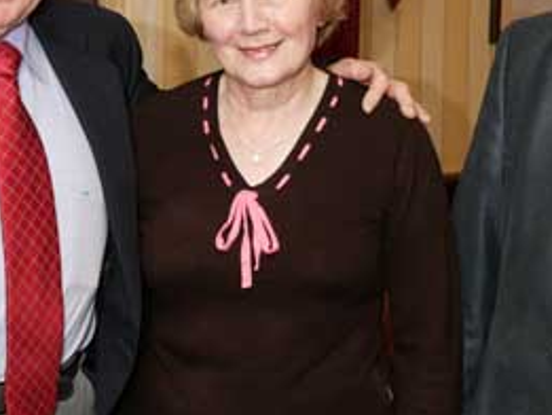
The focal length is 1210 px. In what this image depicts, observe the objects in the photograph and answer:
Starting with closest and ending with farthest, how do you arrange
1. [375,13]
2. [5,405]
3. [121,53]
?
[5,405] → [121,53] → [375,13]

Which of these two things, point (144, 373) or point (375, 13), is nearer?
point (144, 373)

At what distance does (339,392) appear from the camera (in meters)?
1.97

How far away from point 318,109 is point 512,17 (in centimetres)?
270

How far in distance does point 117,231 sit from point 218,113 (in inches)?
10.8

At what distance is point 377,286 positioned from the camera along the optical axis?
201 cm

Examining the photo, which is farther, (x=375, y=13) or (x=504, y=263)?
(x=375, y=13)

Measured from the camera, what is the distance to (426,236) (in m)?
1.97

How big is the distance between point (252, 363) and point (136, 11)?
1.95 metres

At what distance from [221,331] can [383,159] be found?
38 cm

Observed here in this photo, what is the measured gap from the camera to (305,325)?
195 cm

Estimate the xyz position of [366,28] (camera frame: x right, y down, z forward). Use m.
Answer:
(0.31, -0.61, 4.12)

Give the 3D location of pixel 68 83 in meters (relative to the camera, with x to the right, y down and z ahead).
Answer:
(-0.35, -0.21, 2.07)

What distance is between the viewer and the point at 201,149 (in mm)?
2050

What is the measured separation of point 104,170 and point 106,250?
14 centimetres

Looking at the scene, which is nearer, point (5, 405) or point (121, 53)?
point (5, 405)

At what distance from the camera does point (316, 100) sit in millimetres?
2066

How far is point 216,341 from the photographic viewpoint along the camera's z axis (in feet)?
6.45

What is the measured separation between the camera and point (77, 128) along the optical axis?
2.04 metres

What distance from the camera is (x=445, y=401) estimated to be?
2.00 metres

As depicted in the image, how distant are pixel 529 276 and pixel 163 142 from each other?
2.16ft

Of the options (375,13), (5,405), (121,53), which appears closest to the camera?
(5,405)

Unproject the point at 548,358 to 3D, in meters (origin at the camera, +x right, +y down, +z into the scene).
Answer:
(0.43, 0.24, 1.89)
